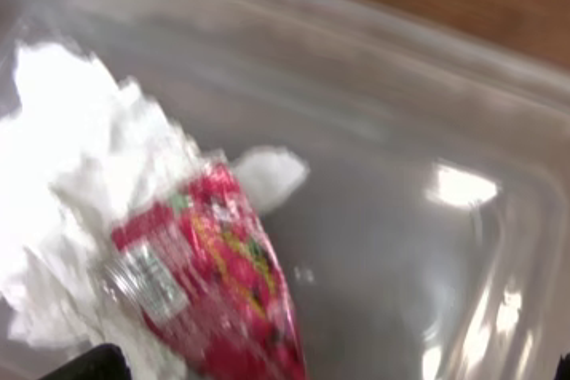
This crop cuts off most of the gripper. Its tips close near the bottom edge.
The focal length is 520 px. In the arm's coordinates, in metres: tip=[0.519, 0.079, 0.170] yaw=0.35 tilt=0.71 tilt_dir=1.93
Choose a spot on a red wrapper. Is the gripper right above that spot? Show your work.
Red wrapper: pixel (216, 302)
Spot straight below the gripper: (343, 344)
Error right in the picture ≈ -0.051 m
Error up in the picture ≈ 0.018 m
Picture right, in the arm's axes = (cos(yaw), sin(yaw)) = (cos(0.35), sin(0.35)) = (0.939, 0.343)
Picture up, in the arm's axes = (-sin(yaw), cos(yaw)) = (-0.343, 0.939)
Move = error right × picture right + error up × picture up = -0.051 × (0.939, 0.343) + 0.018 × (-0.343, 0.939) = (-0.054, -0.001) m
New position = tip + move = (0.519, 0.079) + (-0.054, -0.001) = (0.465, 0.078) m
Length of the move = √((-0.054)² + (-0.001)²) = 0.054 m
Lined up (within 0.02 m)? 0.054 ≥ 0.02, so no
